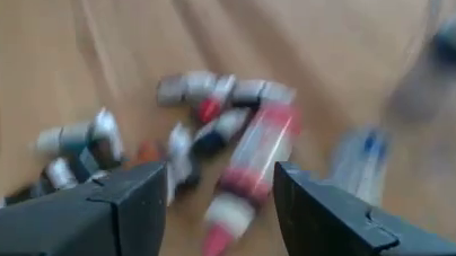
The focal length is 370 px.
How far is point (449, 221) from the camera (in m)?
0.246
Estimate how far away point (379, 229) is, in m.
0.065
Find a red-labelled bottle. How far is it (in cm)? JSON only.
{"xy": [272, 130], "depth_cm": 25.3}
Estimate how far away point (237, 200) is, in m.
0.231
